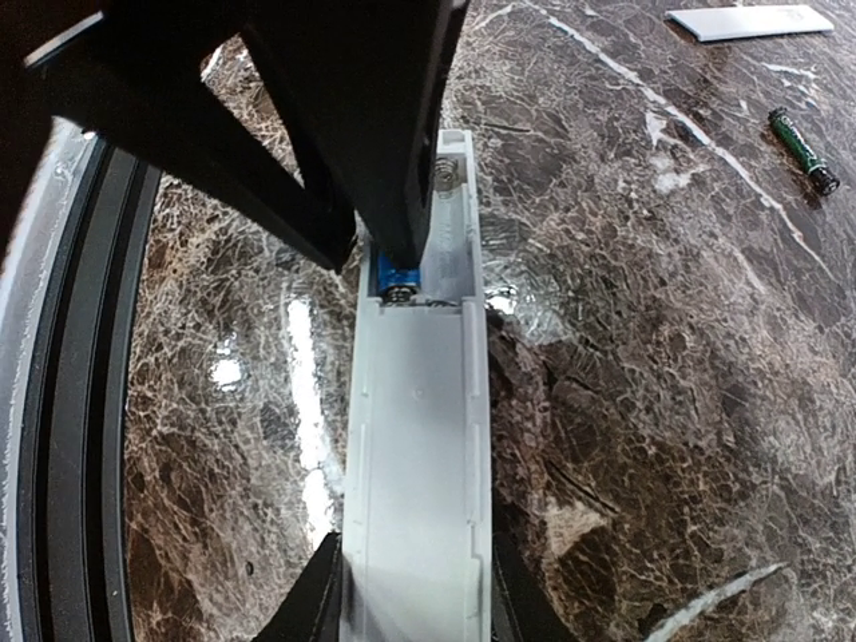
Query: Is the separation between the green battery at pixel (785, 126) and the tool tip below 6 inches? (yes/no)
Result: No
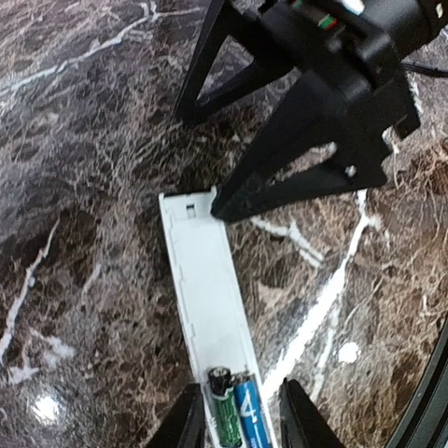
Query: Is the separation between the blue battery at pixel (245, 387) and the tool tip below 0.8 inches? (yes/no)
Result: No
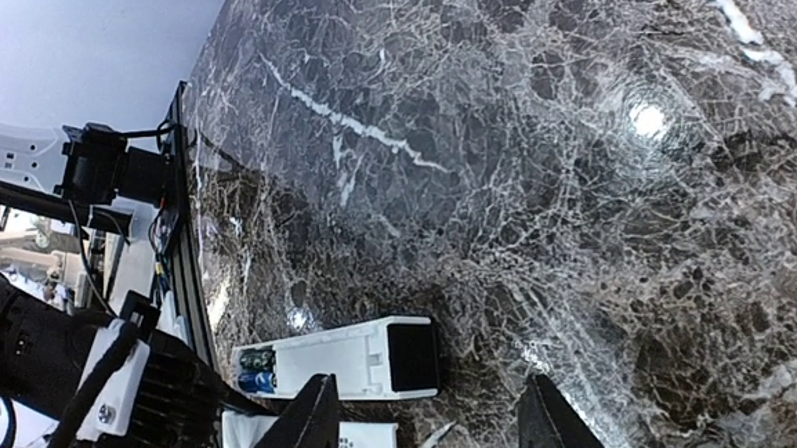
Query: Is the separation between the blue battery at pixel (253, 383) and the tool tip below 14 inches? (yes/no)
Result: Yes
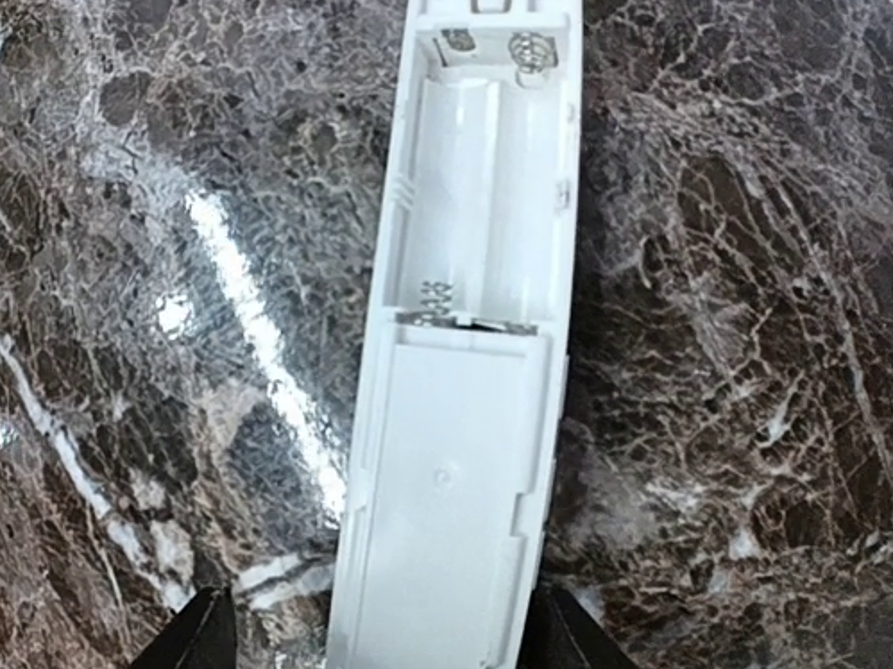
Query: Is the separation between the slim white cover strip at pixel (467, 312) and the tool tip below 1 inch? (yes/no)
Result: No
